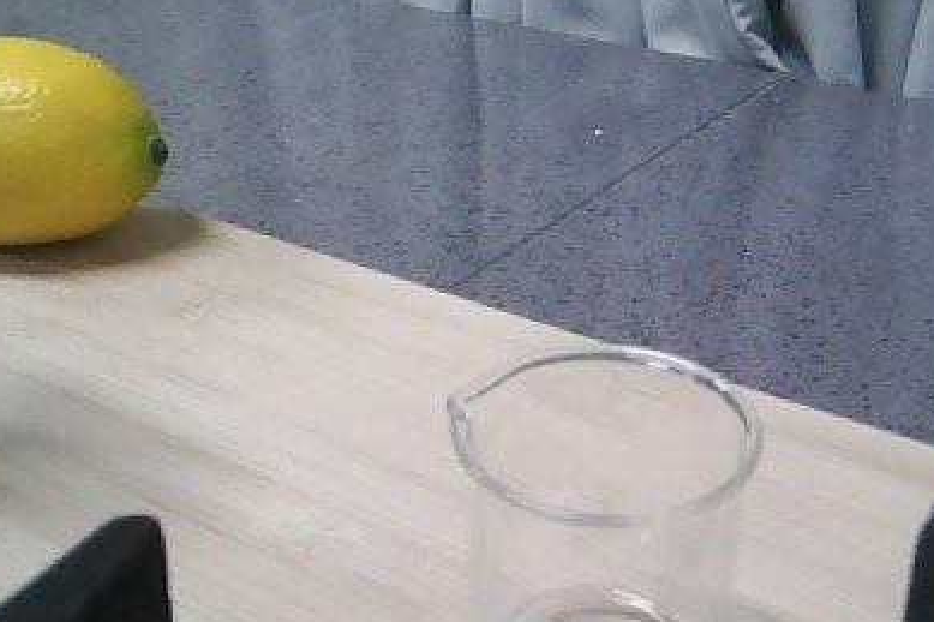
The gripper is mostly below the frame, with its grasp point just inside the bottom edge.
Measured along the approach axis, the fingertips are short of the yellow lemon at (8, 140) by 231mm.
To grasp the yellow lemon at (8, 140), the jaws have to slide left.
